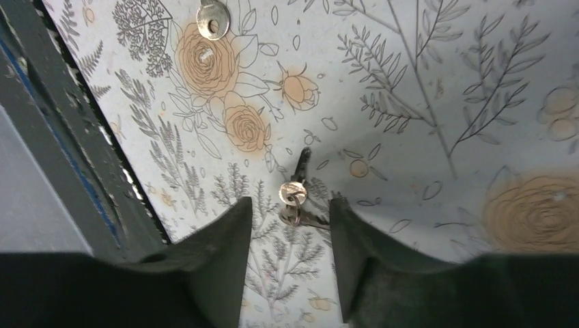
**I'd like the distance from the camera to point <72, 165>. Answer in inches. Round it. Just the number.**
10

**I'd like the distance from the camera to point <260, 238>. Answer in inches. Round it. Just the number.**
7

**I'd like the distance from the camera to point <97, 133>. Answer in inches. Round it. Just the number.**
9

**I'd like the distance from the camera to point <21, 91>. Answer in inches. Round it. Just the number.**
9

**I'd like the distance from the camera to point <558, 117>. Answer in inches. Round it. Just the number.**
4

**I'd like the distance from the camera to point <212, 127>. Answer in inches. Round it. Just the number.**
7

